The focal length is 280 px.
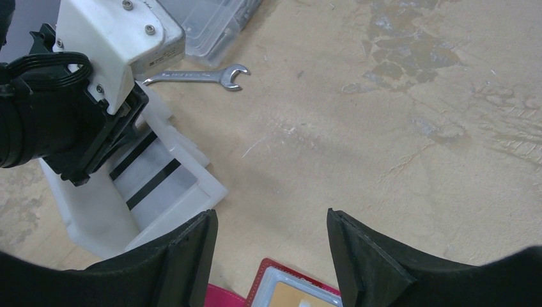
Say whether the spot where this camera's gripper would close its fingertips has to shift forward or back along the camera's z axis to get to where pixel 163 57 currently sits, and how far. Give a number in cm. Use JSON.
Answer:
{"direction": "forward", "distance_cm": 3.2}

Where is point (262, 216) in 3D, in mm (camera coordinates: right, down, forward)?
(-13, 59, 274)

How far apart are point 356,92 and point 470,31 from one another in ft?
0.417

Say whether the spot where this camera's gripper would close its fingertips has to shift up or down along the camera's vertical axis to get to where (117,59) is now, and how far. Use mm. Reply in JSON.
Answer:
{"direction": "up", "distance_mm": 92}

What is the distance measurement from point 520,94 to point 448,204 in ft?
0.397

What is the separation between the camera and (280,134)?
0.299 metres

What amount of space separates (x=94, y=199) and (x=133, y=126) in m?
0.084

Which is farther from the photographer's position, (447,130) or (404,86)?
(404,86)

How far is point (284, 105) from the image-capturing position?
0.311 metres

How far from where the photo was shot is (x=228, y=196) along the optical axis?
11.47 inches

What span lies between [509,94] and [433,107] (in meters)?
0.062

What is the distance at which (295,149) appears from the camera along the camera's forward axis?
0.289 meters

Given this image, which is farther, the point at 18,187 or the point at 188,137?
the point at 18,187

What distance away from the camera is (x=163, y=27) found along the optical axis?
0.168 meters

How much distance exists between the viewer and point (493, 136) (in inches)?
9.43

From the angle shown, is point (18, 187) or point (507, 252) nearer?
point (507, 252)

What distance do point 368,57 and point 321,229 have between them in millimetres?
190

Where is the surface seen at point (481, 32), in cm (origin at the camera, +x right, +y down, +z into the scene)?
(20.5, -12.4, 27.3)

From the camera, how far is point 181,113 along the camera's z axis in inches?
13.76

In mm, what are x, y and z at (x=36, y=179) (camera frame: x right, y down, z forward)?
(-336, 32, 384)

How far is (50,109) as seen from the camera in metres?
0.174

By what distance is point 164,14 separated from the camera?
0.172 metres

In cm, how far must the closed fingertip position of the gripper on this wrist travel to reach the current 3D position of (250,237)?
13.3

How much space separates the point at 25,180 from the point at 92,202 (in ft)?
0.692

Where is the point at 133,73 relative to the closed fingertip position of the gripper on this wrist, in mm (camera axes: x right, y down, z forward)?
(-85, -87, 23)

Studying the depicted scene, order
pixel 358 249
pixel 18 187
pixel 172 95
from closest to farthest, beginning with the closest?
1. pixel 358 249
2. pixel 172 95
3. pixel 18 187

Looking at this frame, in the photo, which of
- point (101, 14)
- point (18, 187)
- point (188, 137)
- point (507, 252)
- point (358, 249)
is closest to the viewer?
point (358, 249)
